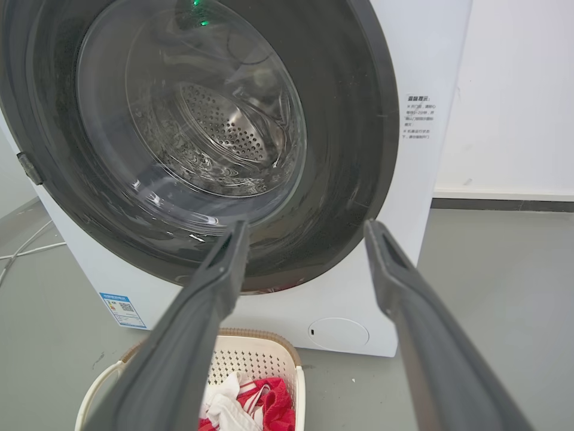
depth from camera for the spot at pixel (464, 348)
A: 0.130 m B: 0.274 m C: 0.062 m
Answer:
C
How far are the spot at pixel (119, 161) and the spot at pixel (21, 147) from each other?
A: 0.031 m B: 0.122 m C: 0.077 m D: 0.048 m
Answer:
B
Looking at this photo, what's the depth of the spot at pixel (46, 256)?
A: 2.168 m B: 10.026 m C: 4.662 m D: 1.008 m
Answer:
D
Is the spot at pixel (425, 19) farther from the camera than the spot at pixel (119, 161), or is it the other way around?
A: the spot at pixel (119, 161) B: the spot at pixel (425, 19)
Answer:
A
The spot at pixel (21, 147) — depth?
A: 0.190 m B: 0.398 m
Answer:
B
